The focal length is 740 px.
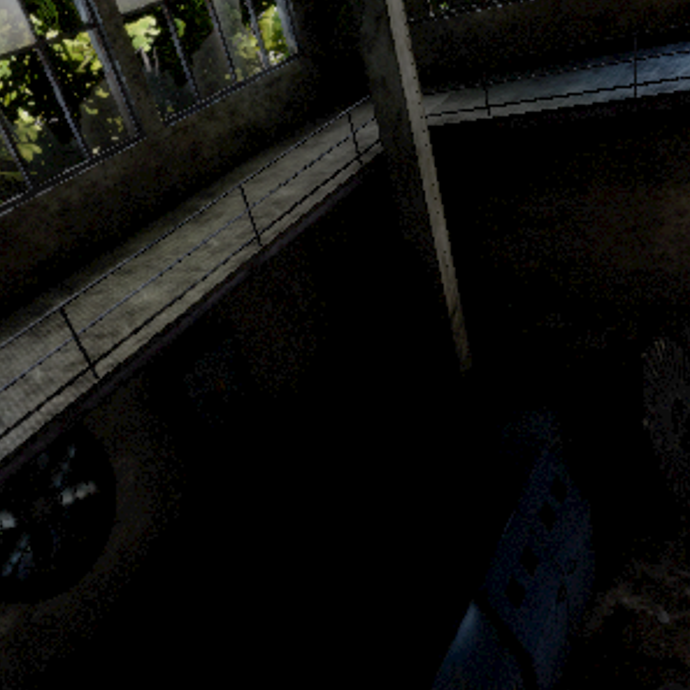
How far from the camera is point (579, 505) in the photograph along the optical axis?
24.7 feet

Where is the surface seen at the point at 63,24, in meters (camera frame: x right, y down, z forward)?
(-5.22, -5.78, 15.11)

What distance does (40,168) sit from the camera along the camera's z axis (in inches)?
579

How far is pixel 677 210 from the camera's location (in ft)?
39.9

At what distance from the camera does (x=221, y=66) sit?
23320 millimetres

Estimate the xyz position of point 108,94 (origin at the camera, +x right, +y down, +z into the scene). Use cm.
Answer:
(-437, -448, 1480)

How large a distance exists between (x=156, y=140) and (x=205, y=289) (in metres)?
3.66

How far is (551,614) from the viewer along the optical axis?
21.7 feet

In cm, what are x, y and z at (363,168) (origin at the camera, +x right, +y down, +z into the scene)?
(25, -213, 987)

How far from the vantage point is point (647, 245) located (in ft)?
41.5

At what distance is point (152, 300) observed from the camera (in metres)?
7.57

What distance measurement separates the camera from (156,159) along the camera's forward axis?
10.3 meters

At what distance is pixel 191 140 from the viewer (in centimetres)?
1083
